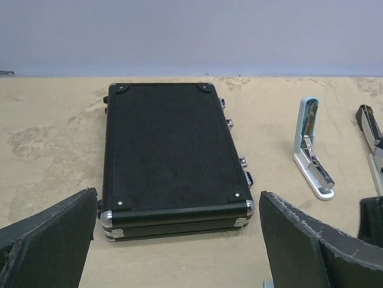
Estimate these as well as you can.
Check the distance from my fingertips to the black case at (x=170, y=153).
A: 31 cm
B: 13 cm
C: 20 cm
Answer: A
